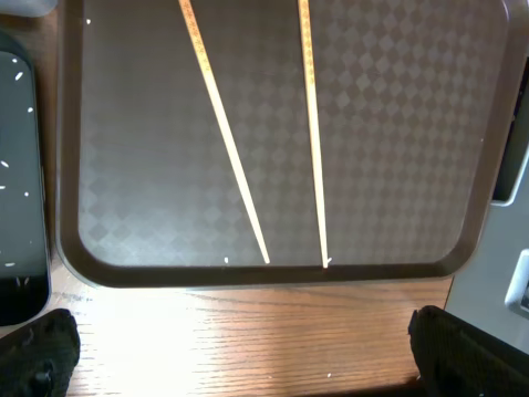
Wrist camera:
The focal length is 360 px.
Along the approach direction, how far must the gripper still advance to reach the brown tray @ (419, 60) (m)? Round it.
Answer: 0.28m
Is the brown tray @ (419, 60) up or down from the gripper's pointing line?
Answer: up
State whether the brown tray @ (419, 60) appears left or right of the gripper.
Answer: right
